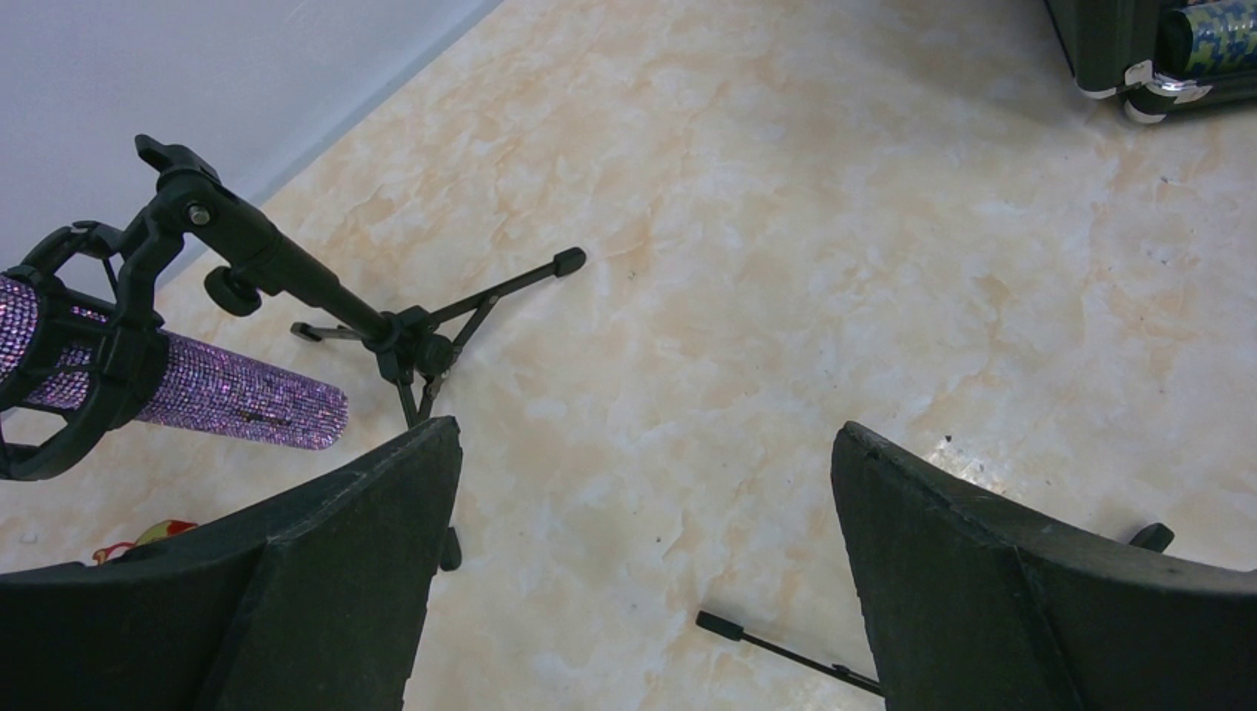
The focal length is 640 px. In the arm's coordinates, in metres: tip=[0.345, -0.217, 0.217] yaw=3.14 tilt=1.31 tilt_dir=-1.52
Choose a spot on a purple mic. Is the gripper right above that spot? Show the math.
Purple mic: pixel (229, 396)
Where the gripper would land: (723, 555)
Error right in the image ≈ -0.202 m
Error up in the image ≈ 0.057 m
Image right, in the arm's axes = (cos(yaw), sin(yaw)) = (cos(3.14), sin(3.14)) = (-1.000, 0.002)
Image up, in the arm's axes = (-sin(yaw), cos(yaw)) = (-0.002, -1.000)
Move = error right × image right + error up × image up = -0.202 × (-1.000, 0.002) + 0.057 × (-0.002, -1.000) = (0.202, -0.057) m
New position = tip + move = (0.345, -0.217) + (0.202, -0.057) = (0.547, -0.274) m
Length of the move = √(0.202² + (-0.057)²) = 0.210 m
Lined up (within 0.02 m)? 0.210 ≥ 0.02, so no
